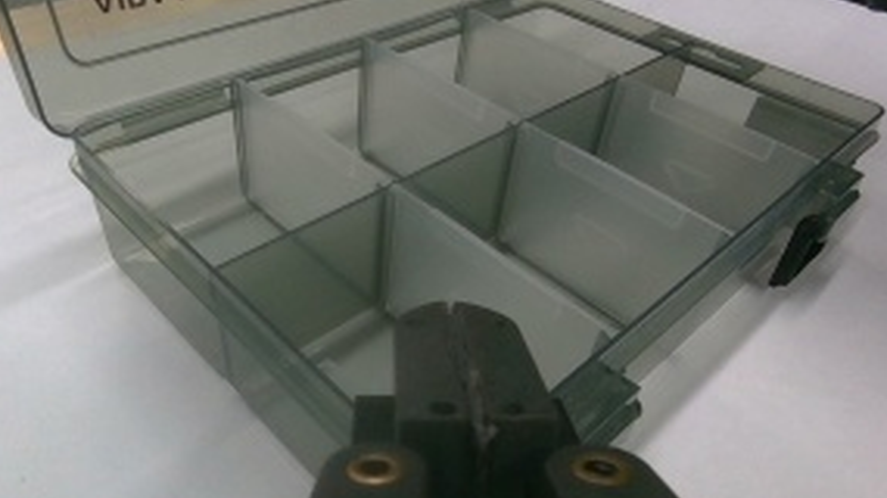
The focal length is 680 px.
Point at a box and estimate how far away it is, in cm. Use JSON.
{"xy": [384, 129], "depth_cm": 22.2}
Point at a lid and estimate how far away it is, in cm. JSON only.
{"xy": [129, 20], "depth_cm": 15.8}
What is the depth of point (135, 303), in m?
0.182
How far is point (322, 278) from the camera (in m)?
0.160
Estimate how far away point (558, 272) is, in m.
0.195
